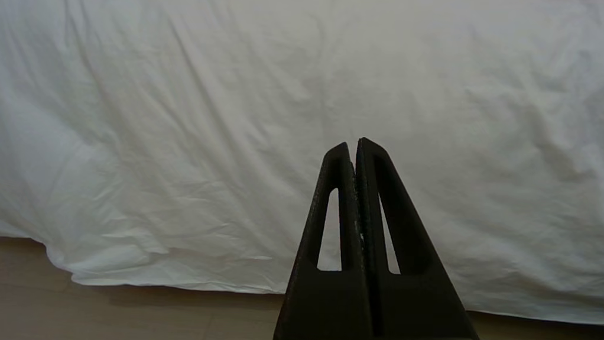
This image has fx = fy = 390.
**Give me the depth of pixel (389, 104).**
457 mm.

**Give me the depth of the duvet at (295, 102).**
476 mm.

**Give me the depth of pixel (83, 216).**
586 mm.

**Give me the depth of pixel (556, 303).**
519 mm.

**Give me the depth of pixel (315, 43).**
467 mm.

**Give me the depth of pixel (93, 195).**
577 mm.

